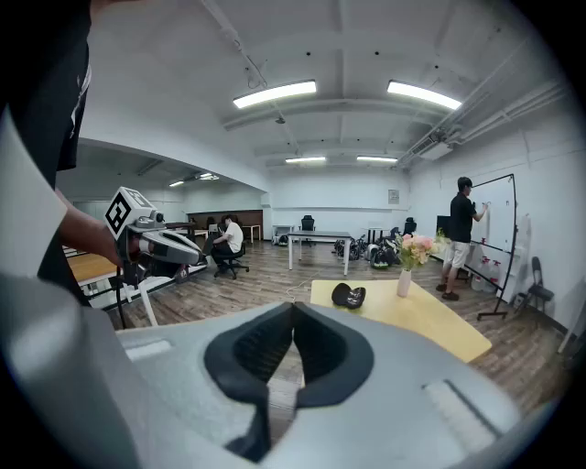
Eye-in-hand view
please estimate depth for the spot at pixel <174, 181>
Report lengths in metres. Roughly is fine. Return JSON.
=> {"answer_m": 5.0}
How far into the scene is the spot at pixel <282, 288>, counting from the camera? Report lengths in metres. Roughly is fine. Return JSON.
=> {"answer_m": 2.1}
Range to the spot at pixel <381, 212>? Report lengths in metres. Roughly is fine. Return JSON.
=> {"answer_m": 4.8}
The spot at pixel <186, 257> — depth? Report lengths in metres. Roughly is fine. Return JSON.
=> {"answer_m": 0.2}
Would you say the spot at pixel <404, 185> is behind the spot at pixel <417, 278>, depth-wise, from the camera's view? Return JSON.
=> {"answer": true}
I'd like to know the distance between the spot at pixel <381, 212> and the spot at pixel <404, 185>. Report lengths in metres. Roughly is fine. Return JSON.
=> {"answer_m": 1.5}
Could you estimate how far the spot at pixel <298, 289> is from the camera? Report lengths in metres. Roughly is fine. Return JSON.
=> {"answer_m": 2.1}
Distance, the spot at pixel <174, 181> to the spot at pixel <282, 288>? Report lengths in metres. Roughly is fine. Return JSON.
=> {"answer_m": 7.0}
